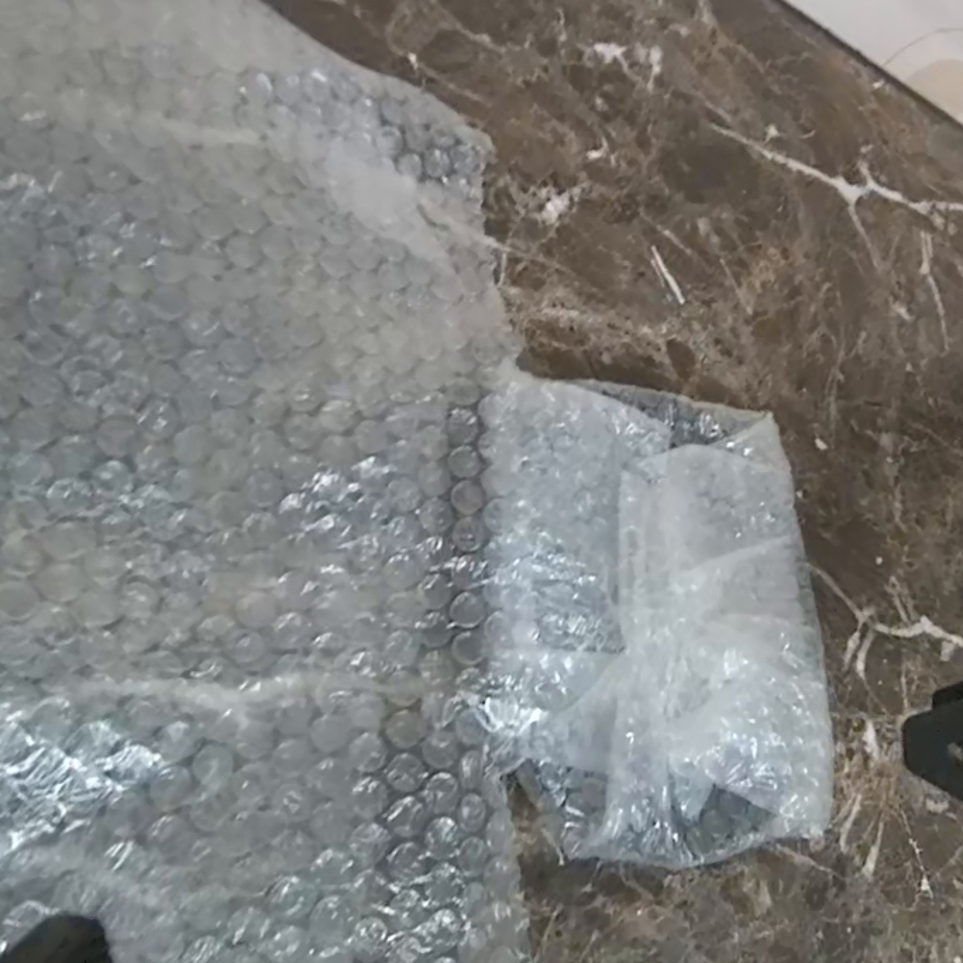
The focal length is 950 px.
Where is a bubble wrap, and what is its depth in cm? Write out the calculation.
Pixel: (647, 688)
Opposite edges: (639, 862), (673, 397)
Size in pixels = √((673 − 639)² + (862 − 397)²) = 466 px
Real size ≈ 15.0 cm
Distance from the camera = focal length × real size ÷ size in pixels = 950 × 15.0 ÷ 466 = 30.6 cm
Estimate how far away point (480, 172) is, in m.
0.352
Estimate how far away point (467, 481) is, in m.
0.301
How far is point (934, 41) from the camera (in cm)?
60.4
